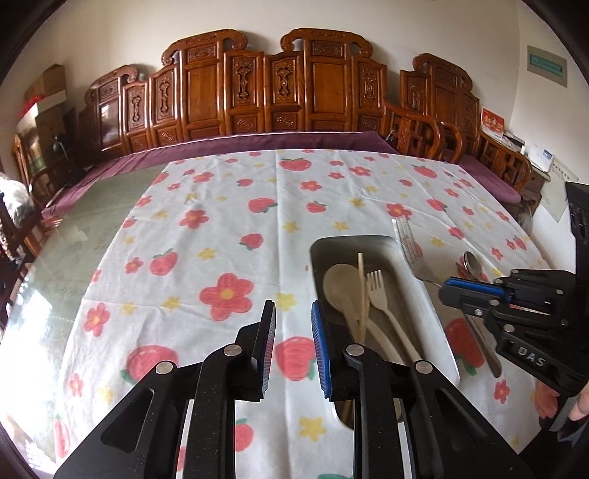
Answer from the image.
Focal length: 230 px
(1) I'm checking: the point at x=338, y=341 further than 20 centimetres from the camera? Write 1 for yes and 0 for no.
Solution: 0
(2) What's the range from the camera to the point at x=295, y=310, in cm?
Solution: 25.8
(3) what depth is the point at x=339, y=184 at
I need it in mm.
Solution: 467
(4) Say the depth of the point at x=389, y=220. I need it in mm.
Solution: 382
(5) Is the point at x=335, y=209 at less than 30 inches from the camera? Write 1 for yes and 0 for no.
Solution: 1
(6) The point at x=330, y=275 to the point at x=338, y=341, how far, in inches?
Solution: 6.8
